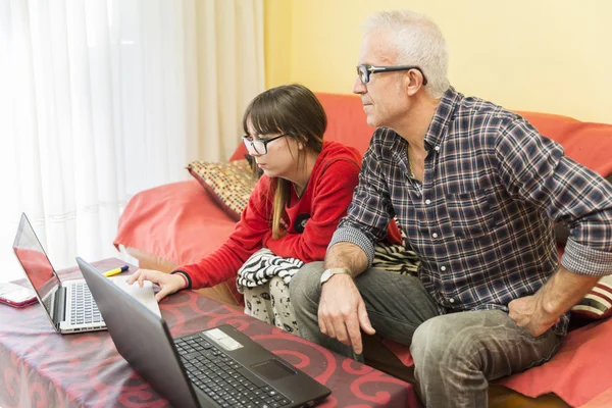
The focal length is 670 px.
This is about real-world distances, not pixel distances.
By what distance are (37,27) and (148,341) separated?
1.88 metres

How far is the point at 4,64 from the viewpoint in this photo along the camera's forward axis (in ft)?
8.15

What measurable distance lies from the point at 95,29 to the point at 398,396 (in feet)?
6.95

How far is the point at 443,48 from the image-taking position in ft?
5.16

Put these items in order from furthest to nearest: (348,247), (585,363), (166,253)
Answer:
(166,253), (348,247), (585,363)

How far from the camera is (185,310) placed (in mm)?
1597

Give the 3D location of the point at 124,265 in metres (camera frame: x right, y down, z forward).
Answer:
(-0.52, 0.18, 1.90)

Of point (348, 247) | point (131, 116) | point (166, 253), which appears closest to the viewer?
point (348, 247)

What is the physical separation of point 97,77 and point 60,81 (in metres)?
0.18

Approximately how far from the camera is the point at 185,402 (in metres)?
1.09

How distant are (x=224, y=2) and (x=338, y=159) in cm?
148

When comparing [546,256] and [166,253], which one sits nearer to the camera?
[546,256]

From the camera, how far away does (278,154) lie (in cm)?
186

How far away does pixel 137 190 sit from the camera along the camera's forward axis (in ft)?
9.82

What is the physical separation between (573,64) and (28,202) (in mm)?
2070

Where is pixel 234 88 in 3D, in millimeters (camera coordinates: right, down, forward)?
(-341, -549, 3164)

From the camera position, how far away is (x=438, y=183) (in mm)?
1558

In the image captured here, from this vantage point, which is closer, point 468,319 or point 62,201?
point 468,319

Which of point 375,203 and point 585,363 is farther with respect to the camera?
point 375,203

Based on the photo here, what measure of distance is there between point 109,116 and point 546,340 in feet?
6.62

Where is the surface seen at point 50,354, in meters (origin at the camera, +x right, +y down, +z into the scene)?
(-0.54, 0.32, 1.40)

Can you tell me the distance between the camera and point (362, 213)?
5.74 feet

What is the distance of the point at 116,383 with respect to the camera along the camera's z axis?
1.27 metres
